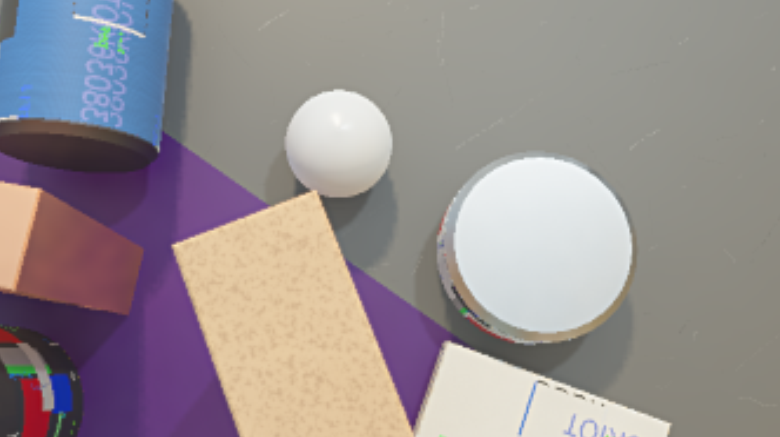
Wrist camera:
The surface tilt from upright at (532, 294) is 90 degrees.
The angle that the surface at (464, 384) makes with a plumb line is 90 degrees.
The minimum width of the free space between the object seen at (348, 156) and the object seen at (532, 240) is 3.4 cm.
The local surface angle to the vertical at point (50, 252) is 0 degrees.
